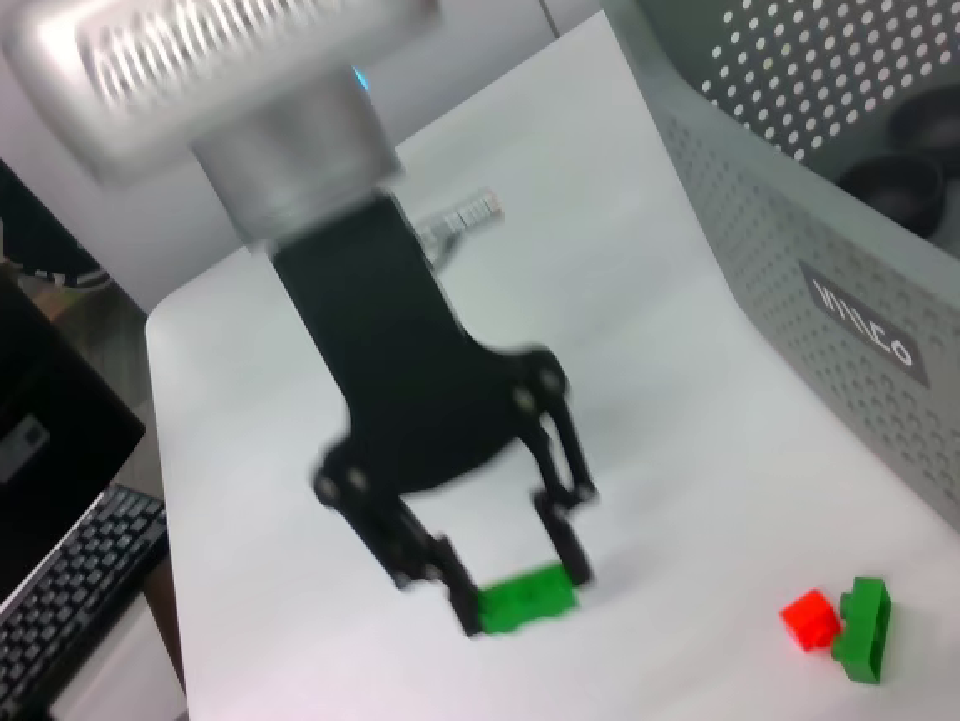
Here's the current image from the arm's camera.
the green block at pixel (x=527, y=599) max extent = 3.6 cm
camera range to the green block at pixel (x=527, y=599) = 37.6 cm
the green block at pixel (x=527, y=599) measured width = 1.7 cm
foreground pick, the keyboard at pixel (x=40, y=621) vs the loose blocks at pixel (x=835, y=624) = the loose blocks
